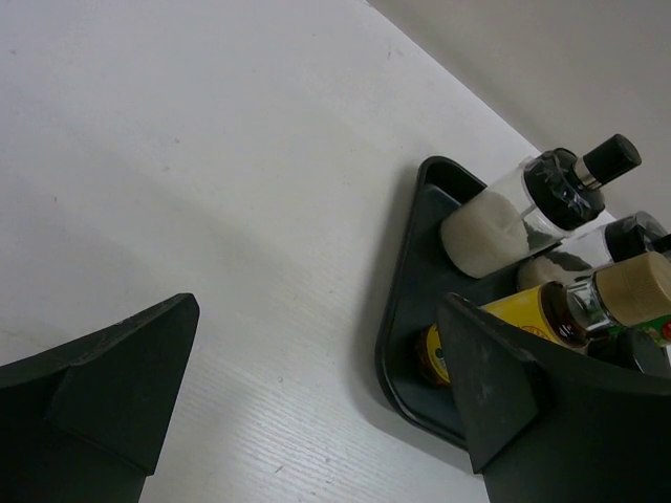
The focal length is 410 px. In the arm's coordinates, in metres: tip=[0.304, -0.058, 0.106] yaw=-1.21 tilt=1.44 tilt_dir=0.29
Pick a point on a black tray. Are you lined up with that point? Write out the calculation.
Black tray: at (425, 275)
Spot straight below the gripper: (228, 366)
Offset right in the image ≈ 0.146 m
Offset up in the image ≈ 0.093 m
Image right, in the arm's axes = (cos(yaw), sin(yaw)) = (cos(-1.21), sin(-1.21)) = (0.353, -0.936)
Image up, in the arm's axes = (-sin(yaw), cos(yaw)) = (0.936, 0.353)
Move = offset right × image right + offset up × image up = 0.146 × (0.353, -0.936) + 0.093 × (0.936, 0.353) = (0.139, -0.104) m
Target = tip + move = (0.304, -0.058) + (0.139, -0.104) = (0.443, -0.162) m
Distance to move = √(0.139² + (-0.104)²) = 0.174 m
Lined up (within 0.02 m)? 0.174 ≥ 0.02, so no
